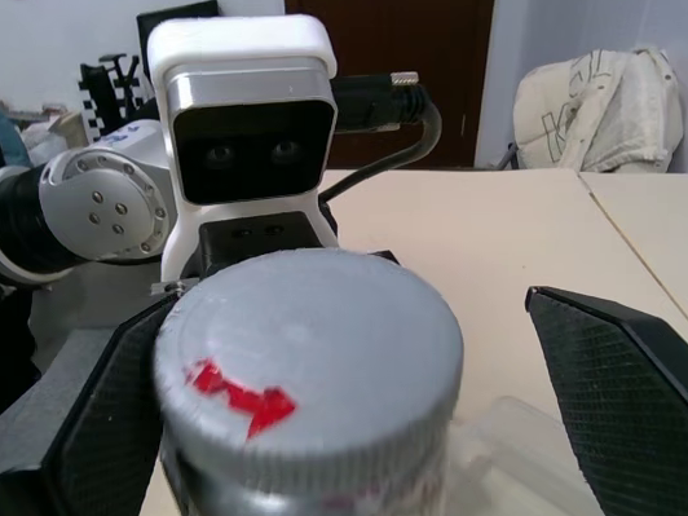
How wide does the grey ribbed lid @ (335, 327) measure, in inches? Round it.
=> The grey ribbed lid @ (335, 327): about 2 in.
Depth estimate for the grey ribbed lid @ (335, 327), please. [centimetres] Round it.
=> Maybe 8 cm.
